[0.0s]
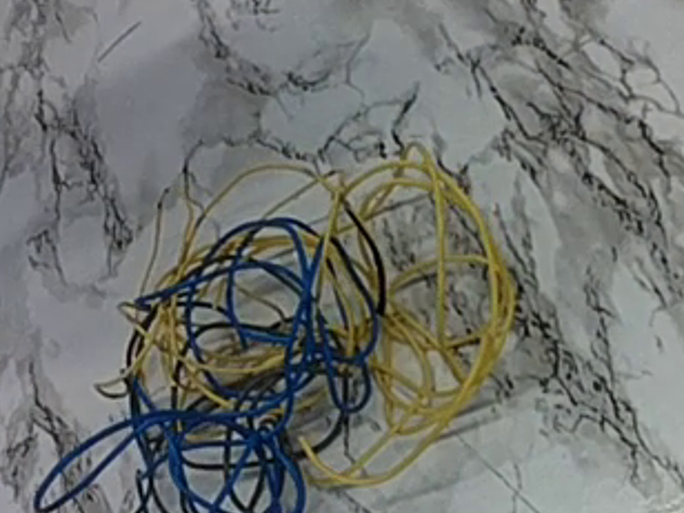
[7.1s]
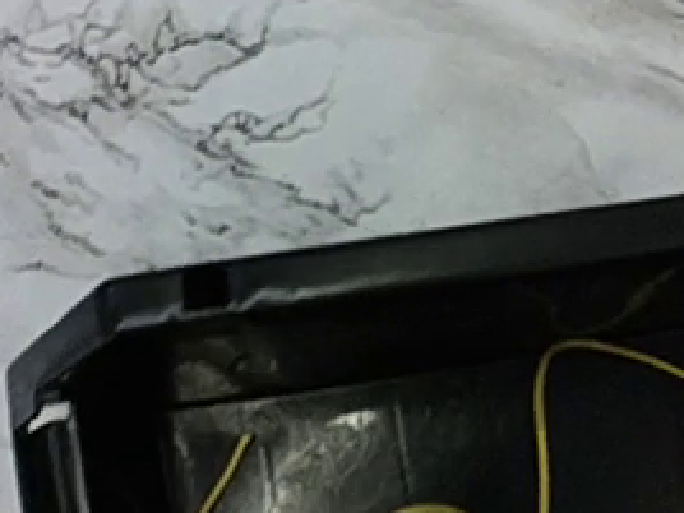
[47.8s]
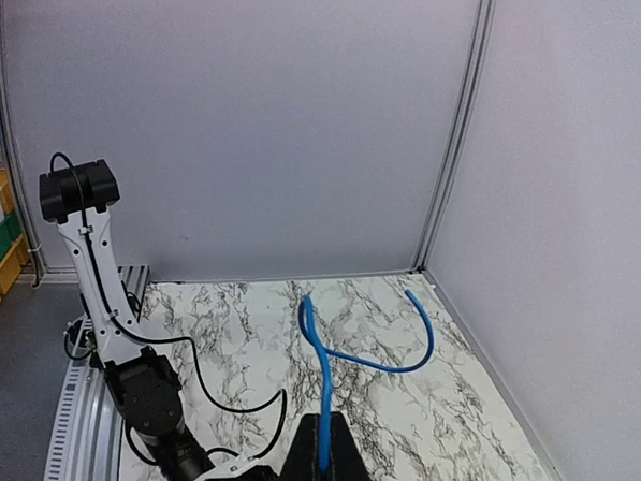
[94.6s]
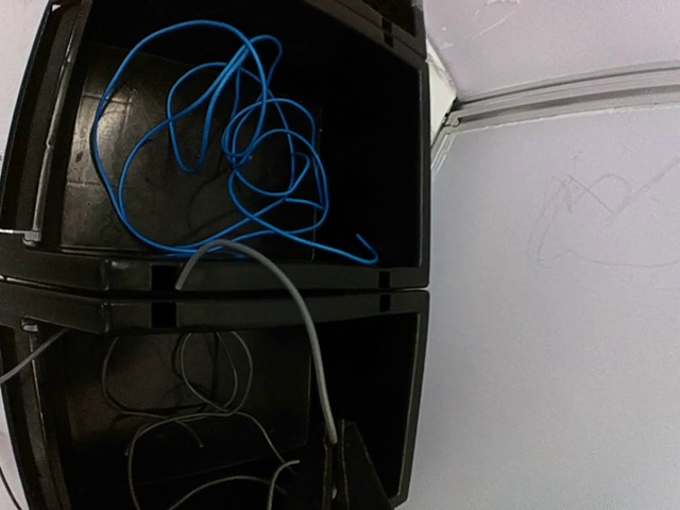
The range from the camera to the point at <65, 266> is 8.2 cm.
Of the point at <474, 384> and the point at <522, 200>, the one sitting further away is the point at <522, 200>.
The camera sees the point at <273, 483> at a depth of 17.3 cm.
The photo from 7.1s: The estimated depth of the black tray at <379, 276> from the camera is 13.4 cm.
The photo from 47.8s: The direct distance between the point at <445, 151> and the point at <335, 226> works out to 33.5 cm.
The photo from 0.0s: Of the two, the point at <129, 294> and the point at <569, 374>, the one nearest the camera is the point at <569, 374>.
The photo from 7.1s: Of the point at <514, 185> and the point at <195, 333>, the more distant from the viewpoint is the point at <514, 185>.
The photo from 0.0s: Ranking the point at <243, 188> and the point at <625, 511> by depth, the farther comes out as the point at <243, 188>.
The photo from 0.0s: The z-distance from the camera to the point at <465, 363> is 24.0 cm.
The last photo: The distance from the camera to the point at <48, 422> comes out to 9.1 cm.
